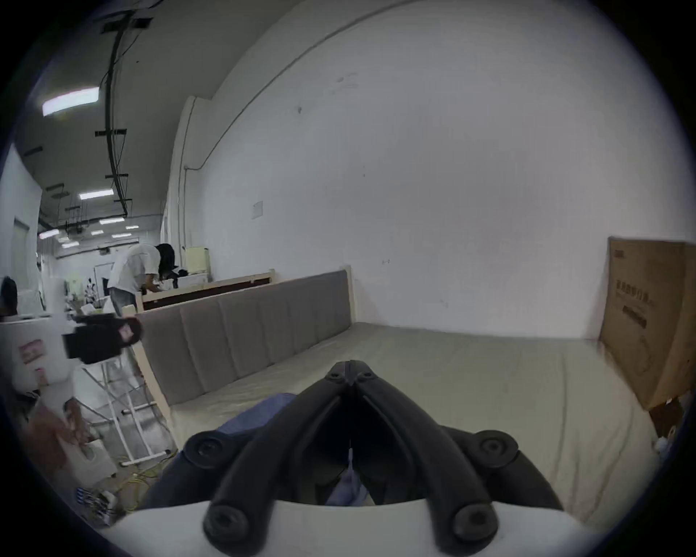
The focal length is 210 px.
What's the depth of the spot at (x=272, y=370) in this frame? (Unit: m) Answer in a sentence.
The camera is separated from the spot at (x=272, y=370) by 0.79 metres.

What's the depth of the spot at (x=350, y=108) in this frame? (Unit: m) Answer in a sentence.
The camera is separated from the spot at (x=350, y=108) by 1.12 metres.

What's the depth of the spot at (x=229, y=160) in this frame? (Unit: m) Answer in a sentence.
The camera is separated from the spot at (x=229, y=160) by 2.37 metres.

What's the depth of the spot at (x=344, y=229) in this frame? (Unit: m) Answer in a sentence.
The camera is separated from the spot at (x=344, y=229) by 1.31 metres.

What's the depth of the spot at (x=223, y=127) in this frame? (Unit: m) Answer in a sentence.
The camera is separated from the spot at (x=223, y=127) by 2.37 metres.

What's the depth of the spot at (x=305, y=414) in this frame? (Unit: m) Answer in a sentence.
The camera is separated from the spot at (x=305, y=414) by 0.06 metres.

